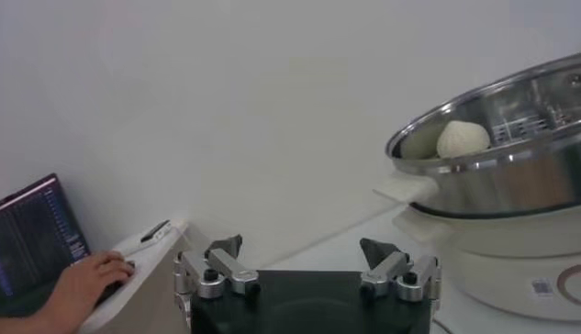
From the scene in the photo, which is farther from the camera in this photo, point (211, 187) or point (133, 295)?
point (211, 187)

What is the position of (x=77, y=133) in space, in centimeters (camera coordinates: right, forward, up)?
(-50.8, 71.5, 8.0)

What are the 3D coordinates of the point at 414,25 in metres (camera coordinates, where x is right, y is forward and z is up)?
(0.262, 0.636, 0.300)

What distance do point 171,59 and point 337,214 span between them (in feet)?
1.720

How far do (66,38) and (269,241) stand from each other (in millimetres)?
657

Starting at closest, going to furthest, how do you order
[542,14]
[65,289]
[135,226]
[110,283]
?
[65,289]
[110,283]
[542,14]
[135,226]

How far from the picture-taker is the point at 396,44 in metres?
0.647

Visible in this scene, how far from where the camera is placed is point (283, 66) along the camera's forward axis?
0.666 m

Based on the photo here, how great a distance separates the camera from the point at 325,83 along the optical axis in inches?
26.40

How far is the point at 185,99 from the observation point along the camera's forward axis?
689 mm

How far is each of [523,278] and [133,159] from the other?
76.0cm

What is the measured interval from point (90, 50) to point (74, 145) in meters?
0.225

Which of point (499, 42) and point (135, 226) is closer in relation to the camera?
point (499, 42)

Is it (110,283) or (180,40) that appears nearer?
(110,283)

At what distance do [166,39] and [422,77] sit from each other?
0.569 meters

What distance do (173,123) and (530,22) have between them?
0.801m

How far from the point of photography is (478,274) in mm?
366

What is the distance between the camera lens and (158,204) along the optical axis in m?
0.745

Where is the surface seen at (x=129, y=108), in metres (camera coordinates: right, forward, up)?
(-0.373, 0.697, 0.135)

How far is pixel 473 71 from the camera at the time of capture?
0.650 m

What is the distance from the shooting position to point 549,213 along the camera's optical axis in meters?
0.279

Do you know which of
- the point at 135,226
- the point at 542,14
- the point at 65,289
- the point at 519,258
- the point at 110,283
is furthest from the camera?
the point at 135,226

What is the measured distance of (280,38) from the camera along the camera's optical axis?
0.654 metres
